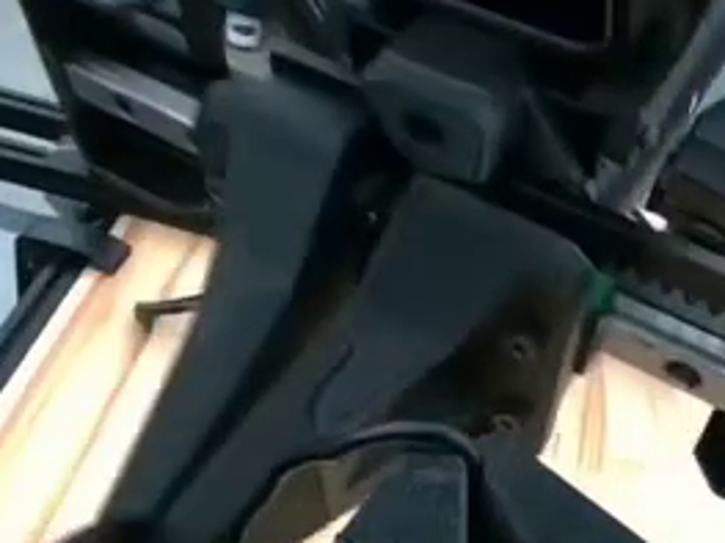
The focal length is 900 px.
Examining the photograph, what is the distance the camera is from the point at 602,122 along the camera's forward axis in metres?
0.137

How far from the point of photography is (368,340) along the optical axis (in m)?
0.129

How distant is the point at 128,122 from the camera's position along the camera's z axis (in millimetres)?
192

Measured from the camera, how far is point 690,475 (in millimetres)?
489

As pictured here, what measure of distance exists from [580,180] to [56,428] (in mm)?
345

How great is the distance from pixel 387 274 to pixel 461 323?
1.4 cm

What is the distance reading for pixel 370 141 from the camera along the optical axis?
14.0 centimetres

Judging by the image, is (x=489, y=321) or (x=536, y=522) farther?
(x=489, y=321)

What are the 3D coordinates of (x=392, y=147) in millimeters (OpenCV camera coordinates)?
(5, -20, 144)

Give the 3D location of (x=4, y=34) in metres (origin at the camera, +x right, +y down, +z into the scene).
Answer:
(-0.851, -0.562, 2.164)

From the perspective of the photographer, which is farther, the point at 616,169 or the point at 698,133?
the point at 698,133

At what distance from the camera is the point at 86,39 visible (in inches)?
6.94

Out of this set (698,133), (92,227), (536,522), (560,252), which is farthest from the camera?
(92,227)

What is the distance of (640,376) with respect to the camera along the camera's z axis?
54.8 centimetres

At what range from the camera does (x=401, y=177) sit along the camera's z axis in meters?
0.149

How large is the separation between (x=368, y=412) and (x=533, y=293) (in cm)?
2.8

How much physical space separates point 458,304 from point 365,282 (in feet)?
0.048

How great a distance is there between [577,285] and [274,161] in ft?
0.163

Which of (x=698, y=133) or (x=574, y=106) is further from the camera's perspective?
(x=698, y=133)

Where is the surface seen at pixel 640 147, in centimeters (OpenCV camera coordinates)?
(4.6, -2.0, 14.7)

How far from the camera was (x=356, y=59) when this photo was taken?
0.152 metres

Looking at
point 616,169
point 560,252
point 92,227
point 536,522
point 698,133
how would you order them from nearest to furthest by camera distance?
point 536,522
point 560,252
point 616,169
point 698,133
point 92,227

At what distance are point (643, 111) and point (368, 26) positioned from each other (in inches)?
1.85
